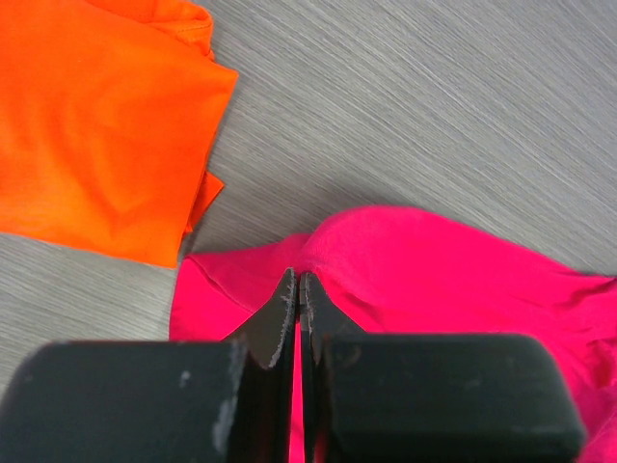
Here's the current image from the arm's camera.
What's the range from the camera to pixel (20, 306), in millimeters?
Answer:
Looks like 299 mm.
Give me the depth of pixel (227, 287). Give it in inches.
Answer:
Estimated at 12.4 in.
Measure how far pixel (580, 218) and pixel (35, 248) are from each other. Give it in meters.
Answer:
Straight line: 0.562 m.
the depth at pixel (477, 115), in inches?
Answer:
That's 15.5 in.
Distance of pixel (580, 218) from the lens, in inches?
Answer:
Looks like 17.5 in.
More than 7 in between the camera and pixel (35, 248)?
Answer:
Yep
